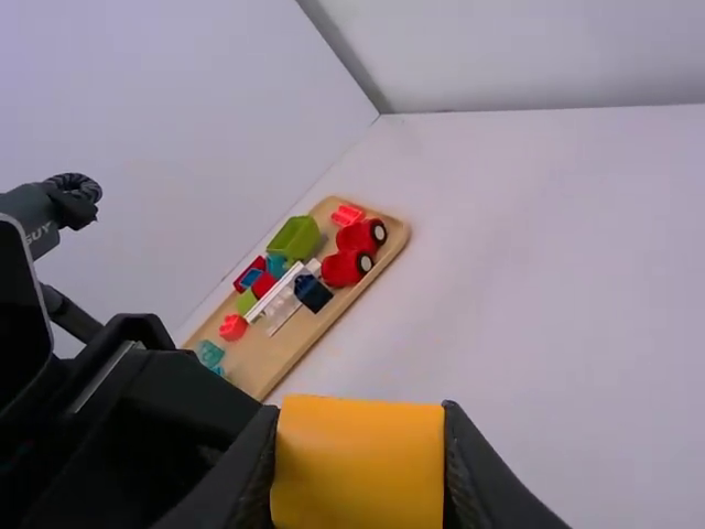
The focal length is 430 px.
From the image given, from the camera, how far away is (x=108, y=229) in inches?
25.05

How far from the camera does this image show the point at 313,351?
47.2 cm

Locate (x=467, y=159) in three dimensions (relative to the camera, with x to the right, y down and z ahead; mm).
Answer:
(139, -135, 527)

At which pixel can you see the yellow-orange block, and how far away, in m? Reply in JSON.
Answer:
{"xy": [359, 463], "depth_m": 0.079}

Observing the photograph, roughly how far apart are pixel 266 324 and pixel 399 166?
0.296 meters

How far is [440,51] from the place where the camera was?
1.930 ft

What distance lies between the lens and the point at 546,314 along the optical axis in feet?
1.032

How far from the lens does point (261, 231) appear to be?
757 mm

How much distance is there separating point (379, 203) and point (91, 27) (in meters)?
0.454

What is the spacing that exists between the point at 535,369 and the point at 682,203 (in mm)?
158

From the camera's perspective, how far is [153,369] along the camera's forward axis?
0.387 ft

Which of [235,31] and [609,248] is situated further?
[235,31]

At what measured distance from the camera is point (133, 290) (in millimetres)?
672

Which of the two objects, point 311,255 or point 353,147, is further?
point 353,147

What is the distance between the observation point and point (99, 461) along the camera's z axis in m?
0.105

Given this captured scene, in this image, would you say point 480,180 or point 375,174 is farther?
point 375,174

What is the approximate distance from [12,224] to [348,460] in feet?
0.249

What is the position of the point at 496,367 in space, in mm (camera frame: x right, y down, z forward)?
(103, 71, 313)
